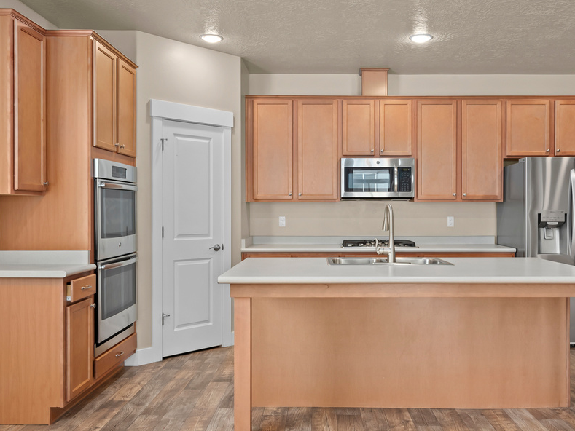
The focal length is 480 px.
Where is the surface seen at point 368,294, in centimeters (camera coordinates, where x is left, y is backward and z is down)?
(-42, -243, 40)

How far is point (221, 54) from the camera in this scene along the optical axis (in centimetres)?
435

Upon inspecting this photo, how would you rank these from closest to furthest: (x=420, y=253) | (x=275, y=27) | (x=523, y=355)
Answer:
(x=523, y=355)
(x=275, y=27)
(x=420, y=253)

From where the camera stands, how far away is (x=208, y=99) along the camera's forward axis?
427 centimetres

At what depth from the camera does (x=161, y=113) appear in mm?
3941

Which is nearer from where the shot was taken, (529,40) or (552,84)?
(529,40)

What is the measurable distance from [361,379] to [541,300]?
1175mm

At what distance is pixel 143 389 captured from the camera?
3.36 meters

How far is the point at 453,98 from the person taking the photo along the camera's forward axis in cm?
465

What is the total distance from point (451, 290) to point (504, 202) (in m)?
2.70

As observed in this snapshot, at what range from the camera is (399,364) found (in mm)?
2852

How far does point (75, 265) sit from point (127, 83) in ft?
4.77

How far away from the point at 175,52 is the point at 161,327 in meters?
2.30

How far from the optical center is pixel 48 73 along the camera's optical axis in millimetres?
3073

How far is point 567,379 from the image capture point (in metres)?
2.77

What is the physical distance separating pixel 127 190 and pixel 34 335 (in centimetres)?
124

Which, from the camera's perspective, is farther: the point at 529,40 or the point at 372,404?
the point at 529,40

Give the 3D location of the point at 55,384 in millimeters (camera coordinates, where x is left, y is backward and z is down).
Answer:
(1287, -2777, 940)

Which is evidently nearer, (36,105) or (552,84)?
(36,105)

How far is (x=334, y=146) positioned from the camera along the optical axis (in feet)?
15.5

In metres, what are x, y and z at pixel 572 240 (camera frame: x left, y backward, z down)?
(-2.55, -4.13, 0.23)

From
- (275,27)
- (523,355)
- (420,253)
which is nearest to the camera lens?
(523,355)

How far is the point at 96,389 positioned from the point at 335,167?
2786 mm
